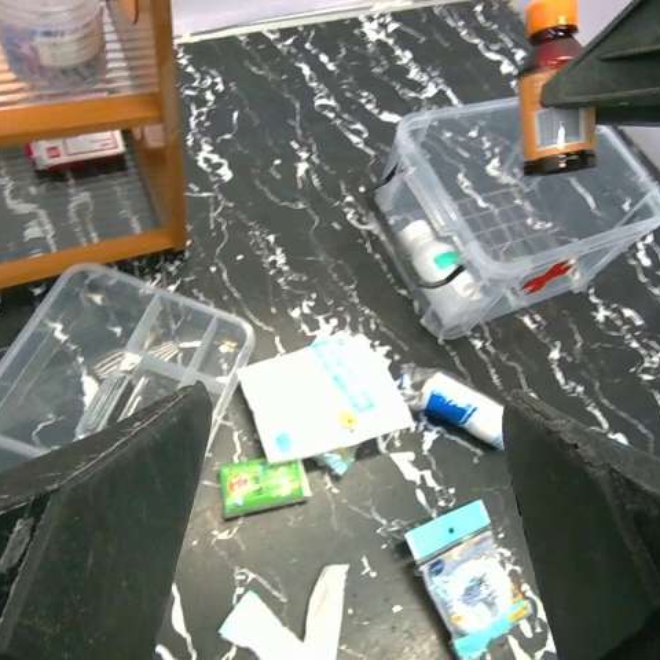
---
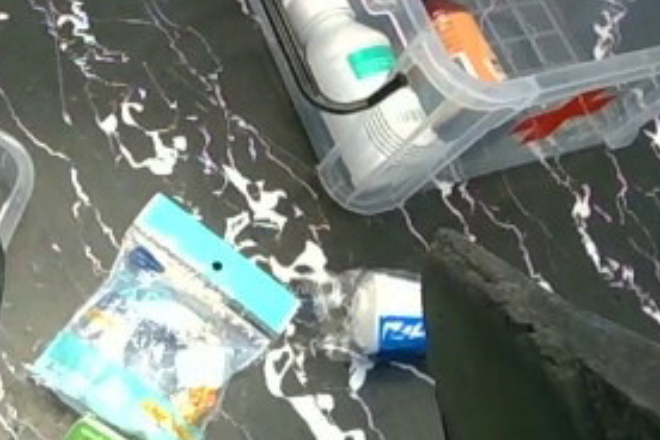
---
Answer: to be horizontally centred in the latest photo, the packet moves right.
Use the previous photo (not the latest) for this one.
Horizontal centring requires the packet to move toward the left.
